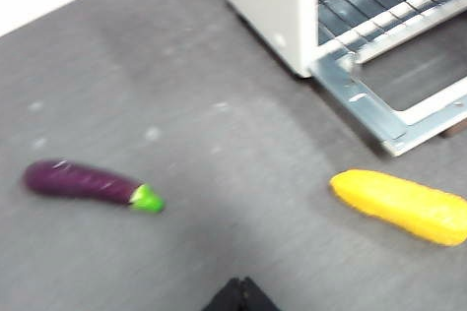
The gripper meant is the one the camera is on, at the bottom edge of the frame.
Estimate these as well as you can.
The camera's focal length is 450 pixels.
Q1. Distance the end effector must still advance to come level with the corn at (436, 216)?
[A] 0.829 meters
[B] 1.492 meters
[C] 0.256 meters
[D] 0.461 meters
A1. [C]

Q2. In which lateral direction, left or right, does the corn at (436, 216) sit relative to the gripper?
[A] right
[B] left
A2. [A]

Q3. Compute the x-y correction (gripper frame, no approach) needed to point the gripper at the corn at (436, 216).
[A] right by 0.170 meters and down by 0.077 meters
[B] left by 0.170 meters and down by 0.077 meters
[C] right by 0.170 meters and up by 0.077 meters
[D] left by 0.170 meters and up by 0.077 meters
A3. [A]

